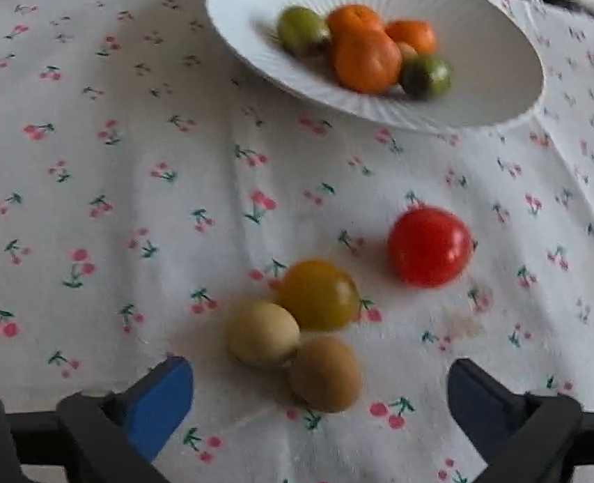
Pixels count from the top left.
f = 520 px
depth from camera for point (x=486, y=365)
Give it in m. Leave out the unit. 0.207
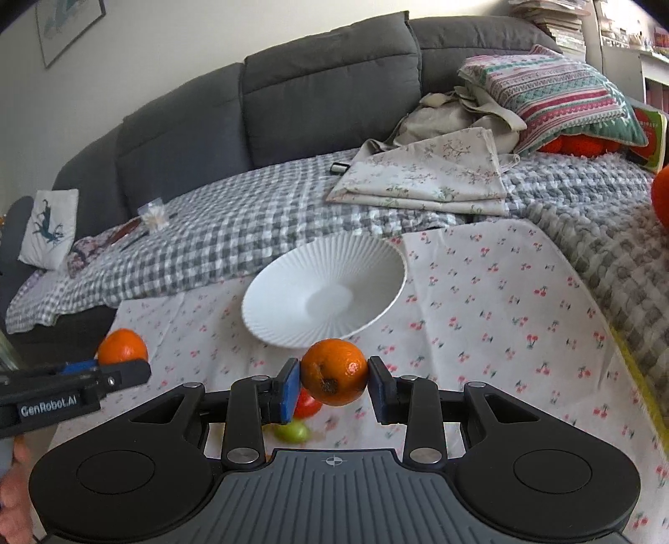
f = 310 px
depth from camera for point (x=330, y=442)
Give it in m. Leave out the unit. 0.259
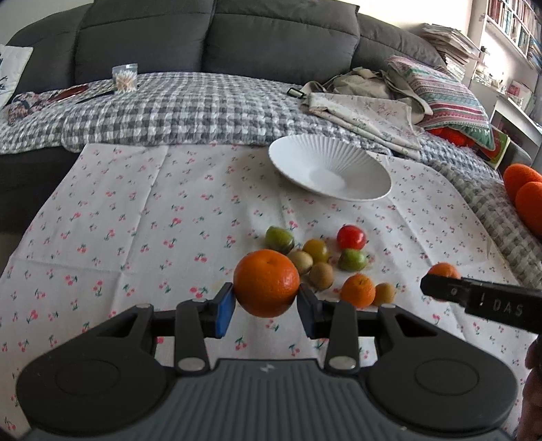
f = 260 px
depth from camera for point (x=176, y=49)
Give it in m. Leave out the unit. 0.760
